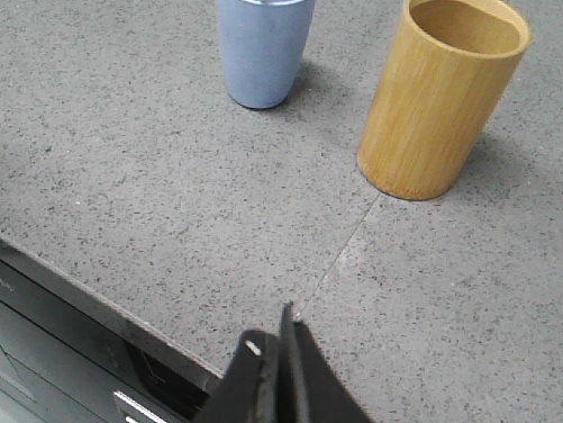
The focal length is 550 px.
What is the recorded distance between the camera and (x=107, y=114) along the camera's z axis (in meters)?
0.455

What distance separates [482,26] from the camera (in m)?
0.383

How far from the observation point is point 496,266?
39.8 cm

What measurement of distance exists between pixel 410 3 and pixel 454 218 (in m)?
0.158

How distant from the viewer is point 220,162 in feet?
1.422

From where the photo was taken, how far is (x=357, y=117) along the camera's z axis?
1.592ft

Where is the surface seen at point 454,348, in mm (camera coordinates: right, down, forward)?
(109, 86, 353)

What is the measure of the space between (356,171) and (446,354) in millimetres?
159

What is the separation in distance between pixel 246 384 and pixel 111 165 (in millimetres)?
358

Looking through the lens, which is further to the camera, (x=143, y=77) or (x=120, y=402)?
(x=120, y=402)

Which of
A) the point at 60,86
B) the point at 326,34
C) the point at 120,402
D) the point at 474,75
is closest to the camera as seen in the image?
the point at 474,75

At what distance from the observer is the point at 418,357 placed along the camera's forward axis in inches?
13.62

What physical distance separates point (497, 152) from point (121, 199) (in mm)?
310

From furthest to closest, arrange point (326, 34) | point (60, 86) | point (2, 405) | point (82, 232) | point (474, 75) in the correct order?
point (2, 405) > point (326, 34) > point (60, 86) > point (82, 232) > point (474, 75)

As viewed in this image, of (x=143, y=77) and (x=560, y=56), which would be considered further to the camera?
(x=560, y=56)

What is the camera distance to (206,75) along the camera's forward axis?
50.0 cm

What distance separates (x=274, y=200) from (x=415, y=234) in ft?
0.348

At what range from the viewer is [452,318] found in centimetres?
36.6

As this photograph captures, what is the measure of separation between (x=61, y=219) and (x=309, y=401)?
0.338 meters

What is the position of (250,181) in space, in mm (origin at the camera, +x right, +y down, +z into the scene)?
(-24, -23, 424)

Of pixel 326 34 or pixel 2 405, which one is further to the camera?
pixel 2 405

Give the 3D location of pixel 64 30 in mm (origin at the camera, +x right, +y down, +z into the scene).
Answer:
(-203, -169, 519)

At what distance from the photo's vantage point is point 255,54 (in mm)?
423
